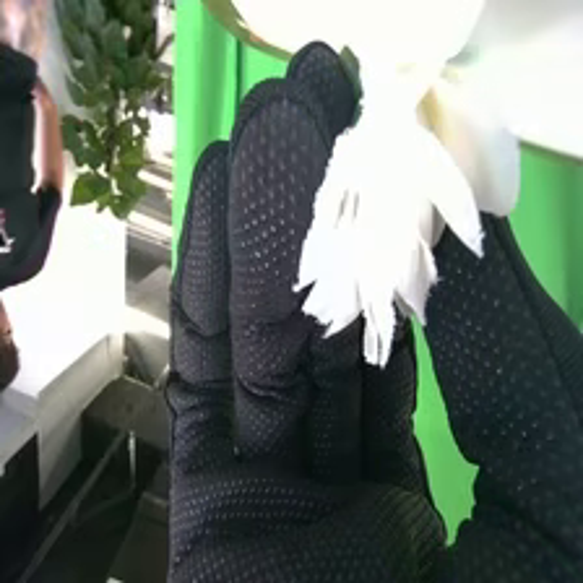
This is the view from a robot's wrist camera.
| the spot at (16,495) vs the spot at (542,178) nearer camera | spot at (542,178) |
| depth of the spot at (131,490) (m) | 2.47 |
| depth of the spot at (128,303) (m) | 3.63 |
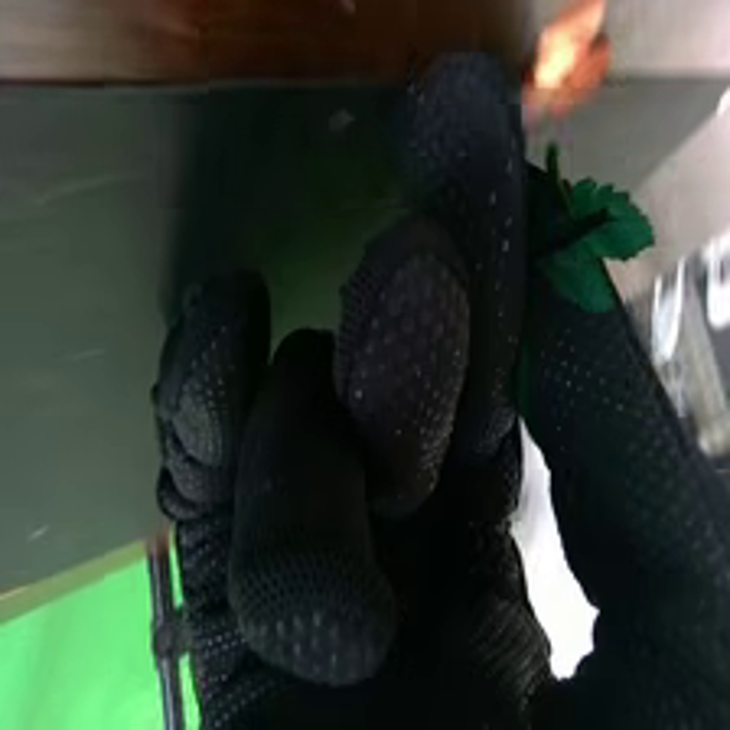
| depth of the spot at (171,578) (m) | 0.40 |
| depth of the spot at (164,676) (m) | 0.39 |
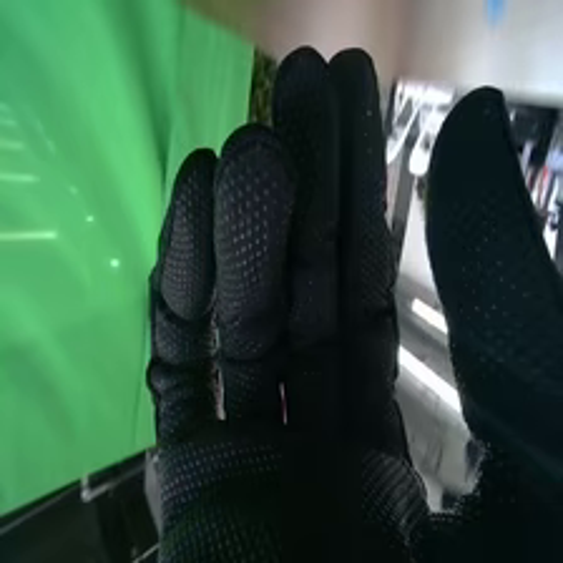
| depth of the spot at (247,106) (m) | 1.33 |
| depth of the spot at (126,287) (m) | 1.14 |
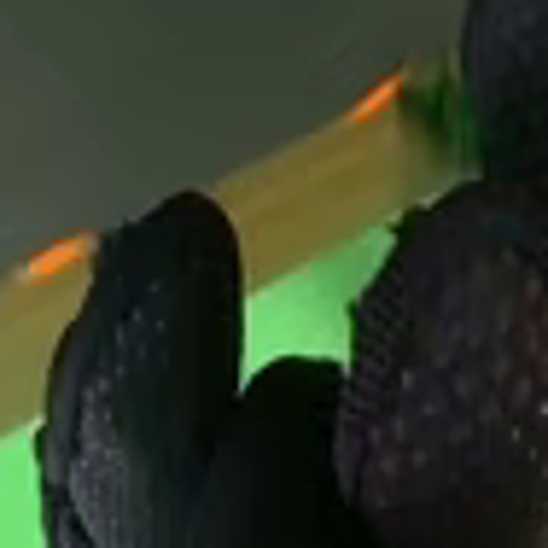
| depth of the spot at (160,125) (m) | 0.26 |
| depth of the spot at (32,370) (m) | 0.36 |
